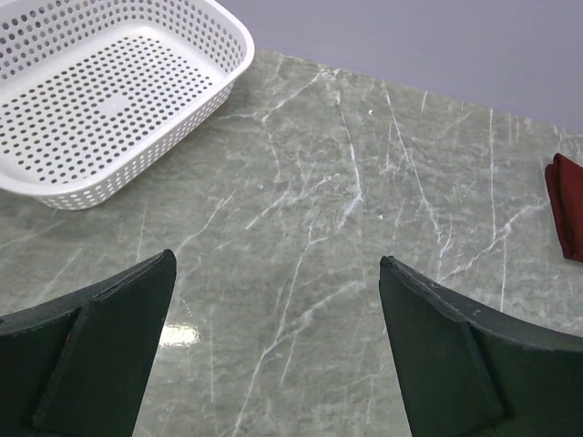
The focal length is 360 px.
From this vantage point, how far off is the spot at [406, 205]?
1: 21.1 inches
2: 11.1 inches
Answer: 1: 21.1 inches
Determine whether the spot at [302, 209] is located at a distance greater than 40 inches from the camera.
1: No
2: Yes
Answer: 1: No
Is it the case that the spot at [341, 397] lies farther from the camera than the spot at [503, 53]?
1: Yes
2: No
Answer: 2: No
What is the Euclidean distance between the spot at [302, 209] and the spot at [406, 205]?
1: 3.5 inches
2: 6.6 inches
3: 12.5 inches
Answer: 2: 6.6 inches
